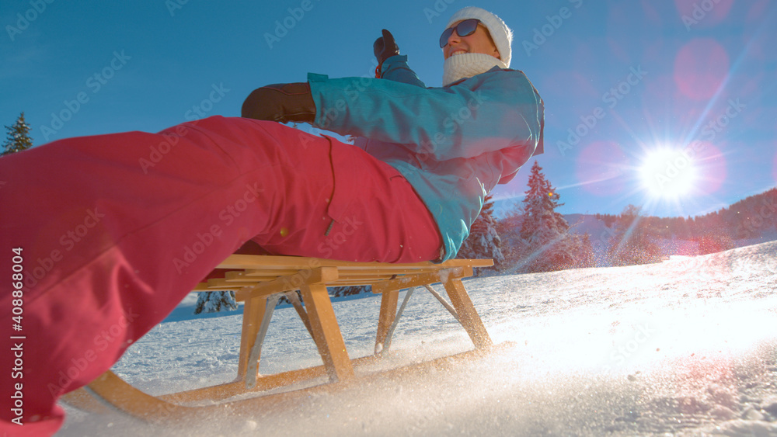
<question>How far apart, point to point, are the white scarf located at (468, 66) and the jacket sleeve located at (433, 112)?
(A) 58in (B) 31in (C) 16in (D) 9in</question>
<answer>(C) 16in</answer>
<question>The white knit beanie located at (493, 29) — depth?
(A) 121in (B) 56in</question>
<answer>(B) 56in</answer>
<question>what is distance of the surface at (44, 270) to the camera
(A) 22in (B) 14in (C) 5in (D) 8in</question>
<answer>(A) 22in</answer>
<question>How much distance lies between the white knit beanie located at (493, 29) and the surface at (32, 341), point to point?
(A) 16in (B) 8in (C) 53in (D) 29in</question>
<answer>(C) 53in</answer>
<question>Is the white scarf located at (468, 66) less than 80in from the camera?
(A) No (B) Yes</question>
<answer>(B) Yes</answer>
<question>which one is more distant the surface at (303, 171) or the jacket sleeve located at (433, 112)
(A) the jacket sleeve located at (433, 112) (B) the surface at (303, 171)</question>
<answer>(A) the jacket sleeve located at (433, 112)</answer>
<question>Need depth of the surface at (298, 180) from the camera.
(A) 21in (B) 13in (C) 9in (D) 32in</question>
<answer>(D) 32in</answer>
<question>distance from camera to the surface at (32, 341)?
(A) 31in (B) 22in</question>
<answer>(B) 22in</answer>
